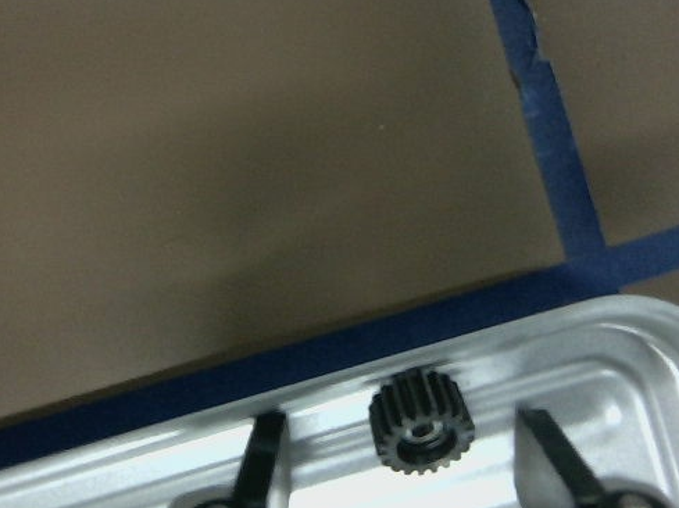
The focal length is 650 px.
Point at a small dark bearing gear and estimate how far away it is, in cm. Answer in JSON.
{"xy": [420, 418], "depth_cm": 13.5}
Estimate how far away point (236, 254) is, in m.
0.159
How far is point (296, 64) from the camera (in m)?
0.159
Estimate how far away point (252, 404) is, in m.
0.152
